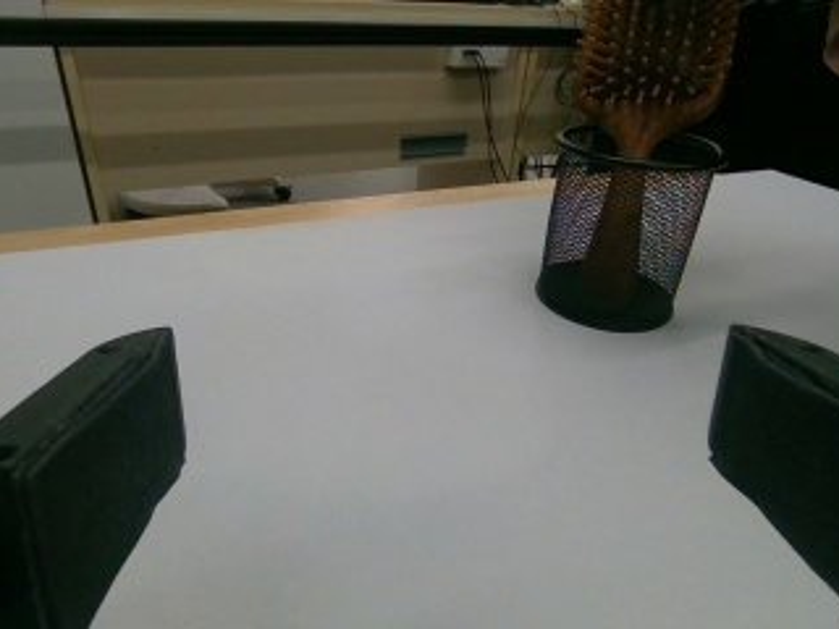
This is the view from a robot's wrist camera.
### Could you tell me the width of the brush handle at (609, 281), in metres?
I'd put it at 0.023 m.

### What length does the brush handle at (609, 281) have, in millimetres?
Approximately 80 mm.

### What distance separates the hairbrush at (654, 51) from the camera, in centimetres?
Maybe 31.2 cm.

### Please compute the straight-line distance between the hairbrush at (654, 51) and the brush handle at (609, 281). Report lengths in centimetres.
It comes to 13.0 cm.

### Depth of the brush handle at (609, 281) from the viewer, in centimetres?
Close to 31.4 cm.

